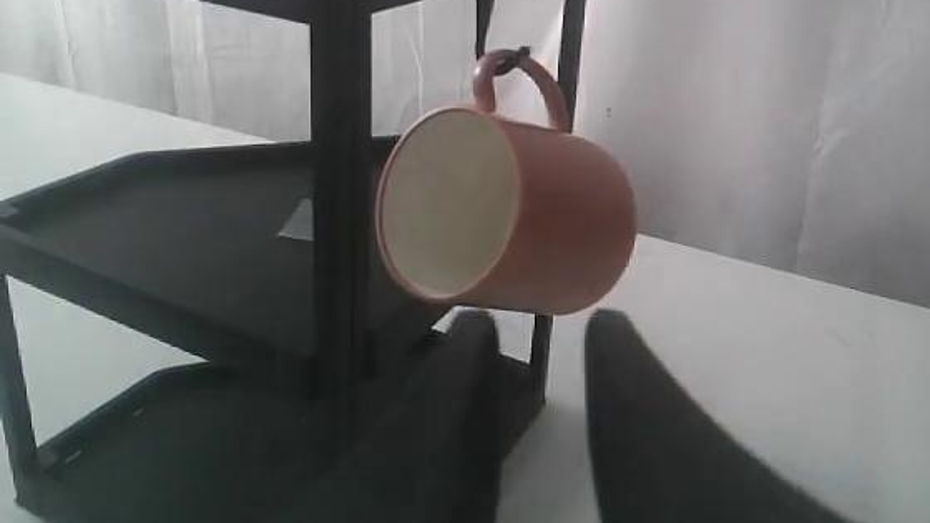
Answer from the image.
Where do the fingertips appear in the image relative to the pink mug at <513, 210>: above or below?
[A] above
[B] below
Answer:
[B]
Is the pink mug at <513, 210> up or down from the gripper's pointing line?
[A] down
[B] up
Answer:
[A]
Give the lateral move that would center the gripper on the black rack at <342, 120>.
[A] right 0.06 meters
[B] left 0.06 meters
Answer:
[B]
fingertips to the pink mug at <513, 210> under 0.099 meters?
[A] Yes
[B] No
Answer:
[B]
